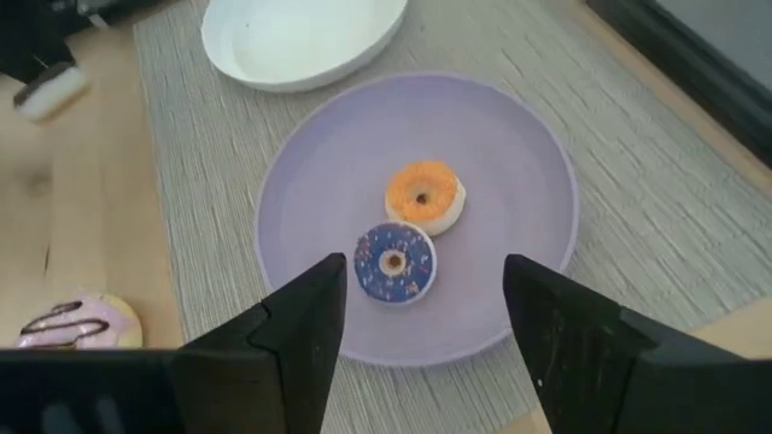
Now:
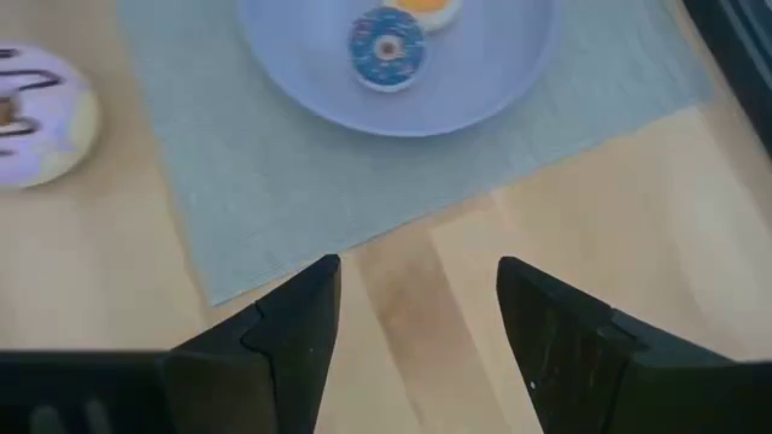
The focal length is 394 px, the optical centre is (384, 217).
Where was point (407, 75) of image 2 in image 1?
[413, 291]
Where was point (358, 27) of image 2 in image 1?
[362, 247]
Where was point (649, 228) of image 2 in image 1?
out of view
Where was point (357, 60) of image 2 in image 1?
[364, 282]
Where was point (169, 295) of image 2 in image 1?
out of view
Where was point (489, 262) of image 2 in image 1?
out of view
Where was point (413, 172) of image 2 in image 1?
[432, 396]
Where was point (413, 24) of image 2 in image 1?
[414, 239]
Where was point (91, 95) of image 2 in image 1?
[133, 332]
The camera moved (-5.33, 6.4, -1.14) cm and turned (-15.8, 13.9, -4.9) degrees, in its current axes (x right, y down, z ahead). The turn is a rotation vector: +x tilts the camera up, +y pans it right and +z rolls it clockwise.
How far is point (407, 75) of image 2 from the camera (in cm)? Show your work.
Same point in image 1: (413, 291)
Lens distortion: small
Without the rotation = (413, 291) rotated by (15.8, -13.9, 4.9) degrees = (315, 179)
Parallax in y = 179 − 75 = 104 px
Pixels from centre = 179 − 217 = -38 px
Depth = (focal length × move down − pixels from centre × move ahead) / parallax = (394 × 6.4 − (-38) × (-1.14)) / 104 = (2521.6 − 43.32) / 104 = 2478.28 / 104 = 23.8 cm
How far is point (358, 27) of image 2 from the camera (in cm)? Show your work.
Same point in image 1: (362, 247)
Lens distortion: small
Without the rotation = (362, 247) rotated by (15.8, -13.9, 4.9) degrees = (263, 129)
Parallax in y = 129 − 27 = 102 px
Pixels from centre = 129 − 217 = -88 px
Depth = (focal length × move down − pixels from centre × move ahead) / parallax = (394 × 6.4 − (-88) × (-1.14)) / 102 = (2521.6 − 100.32) / 102 = 2421.28 / 102 = 23.7 cm
